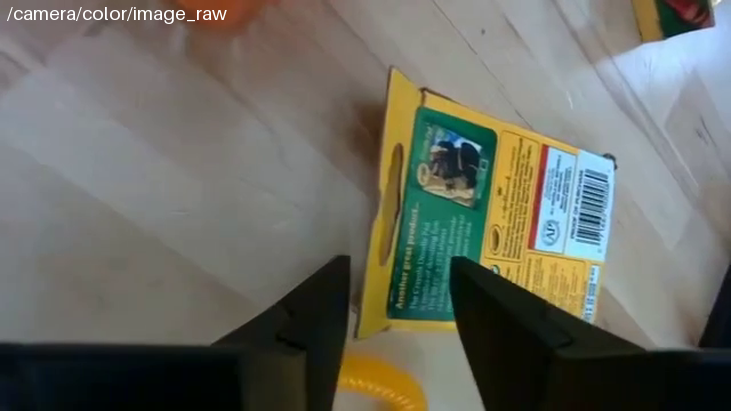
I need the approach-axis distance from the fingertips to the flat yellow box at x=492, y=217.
1.9 centimetres along the approach axis.
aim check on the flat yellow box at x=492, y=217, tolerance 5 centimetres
Yes
